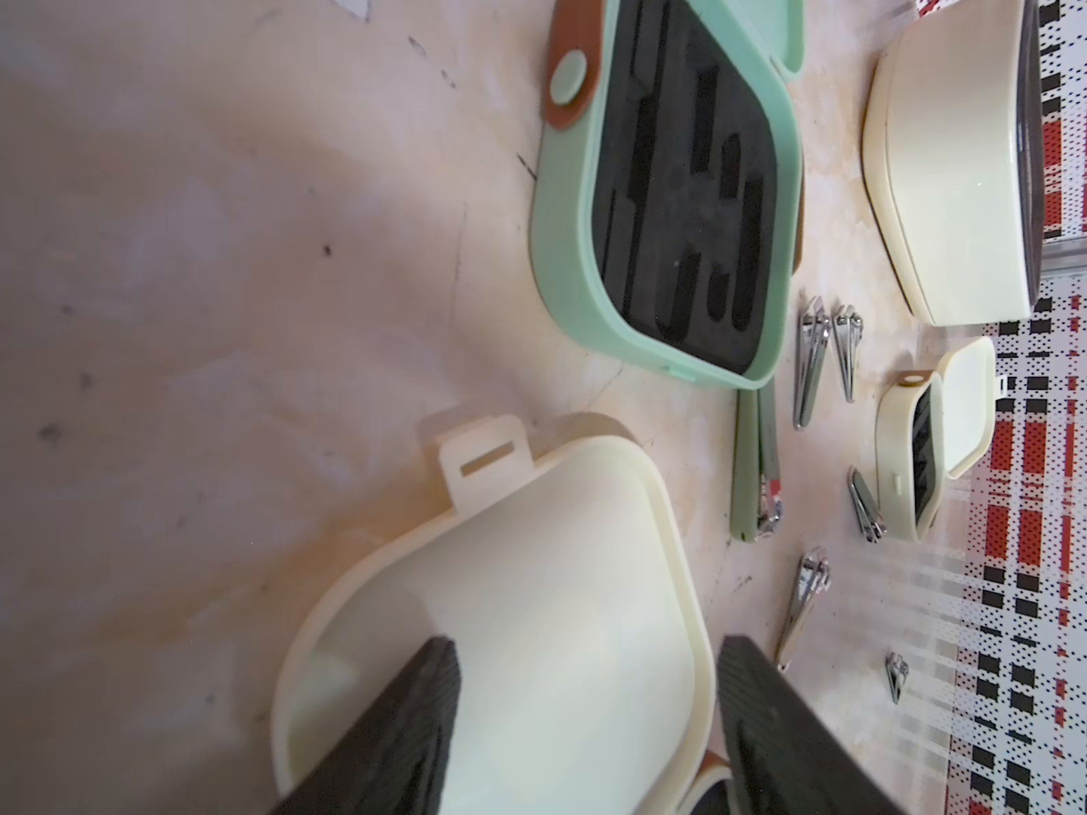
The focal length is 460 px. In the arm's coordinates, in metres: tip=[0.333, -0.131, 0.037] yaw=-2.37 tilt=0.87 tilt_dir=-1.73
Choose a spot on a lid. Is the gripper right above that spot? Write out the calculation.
Lid: pixel (548, 575)
Going straight down, the gripper lands at: (511, 620)
Gap right in the image: about 0.011 m
Gap up in the image: about 0.007 m
Image right, in the arm's axes = (cos(yaw), sin(yaw)) = (cos(-2.37), sin(-2.37)) = (-0.717, -0.697)
Image up, in the arm's axes = (-sin(yaw), cos(yaw)) = (0.697, -0.717)
Move = gap right * image right + gap up * image up = 0.011 * (-0.717, -0.697) + 0.007 * (0.697, -0.717) = (-0.003, -0.013) m
Goal = tip + move = (0.333, -0.131) + (-0.003, -0.013) = (0.330, -0.144) m
Length of the move = sqrt((-0.003)^2 + (-0.013)^2) = 0.013 m
Lined up (within 0.02 m)? 0.013 < 0.02, so yes
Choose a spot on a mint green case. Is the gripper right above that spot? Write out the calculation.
Mint green case: pixel (770, 58)
Going straight down, the gripper lands at: (511, 620)
Gap right in the image: about 0.090 m
Gap up in the image: about 0.161 m
Image right, in the arm's axes = (cos(yaw), sin(yaw)) = (cos(-2.37), sin(-2.37)) = (-0.717, -0.697)
Image up, in the arm's axes = (-sin(yaw), cos(yaw)) = (0.697, -0.717)
Move = gap right * image right + gap up * image up = 0.090 * (-0.717, -0.697) + 0.161 * (0.697, -0.717) = (0.048, -0.178) m
Goal = tip + move = (0.333, -0.131) + (0.048, -0.178) = (0.381, -0.309) m
Length of the move = sqrt(0.048^2 + (-0.178)^2) = 0.184 m
Lined up (within 0.02 m)? 0.184 >= 0.02, so no
